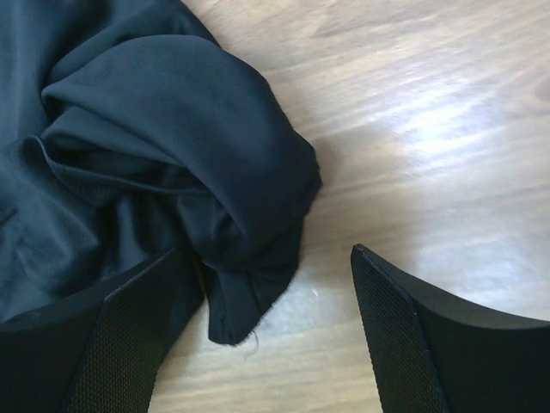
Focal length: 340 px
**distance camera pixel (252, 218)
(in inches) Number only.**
5.0

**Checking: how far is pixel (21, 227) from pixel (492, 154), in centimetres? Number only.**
22.1

